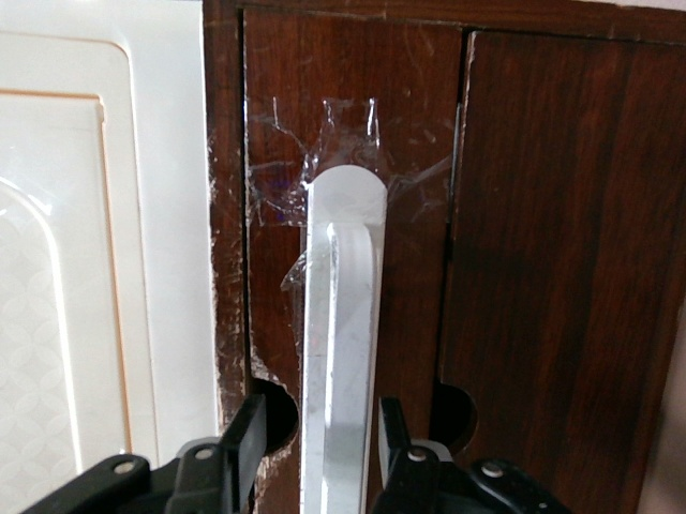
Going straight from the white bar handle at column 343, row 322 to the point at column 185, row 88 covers 4.1in.
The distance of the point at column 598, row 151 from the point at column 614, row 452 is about 5.9in.
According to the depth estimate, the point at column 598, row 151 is 6.5in from the camera.
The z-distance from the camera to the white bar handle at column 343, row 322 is 5.4in.
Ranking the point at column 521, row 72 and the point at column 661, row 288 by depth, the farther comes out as the point at column 661, row 288.
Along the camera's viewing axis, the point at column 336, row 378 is 5.6in out.
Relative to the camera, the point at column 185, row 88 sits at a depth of 6.1in.
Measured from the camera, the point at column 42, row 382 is 7.0in away.
